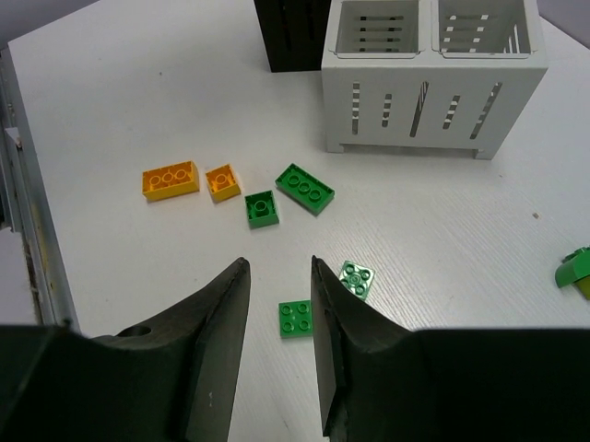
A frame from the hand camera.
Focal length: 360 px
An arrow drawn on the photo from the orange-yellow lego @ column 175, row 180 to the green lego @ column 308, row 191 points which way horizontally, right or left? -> Right.
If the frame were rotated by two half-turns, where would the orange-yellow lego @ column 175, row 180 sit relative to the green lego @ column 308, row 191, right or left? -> Left.
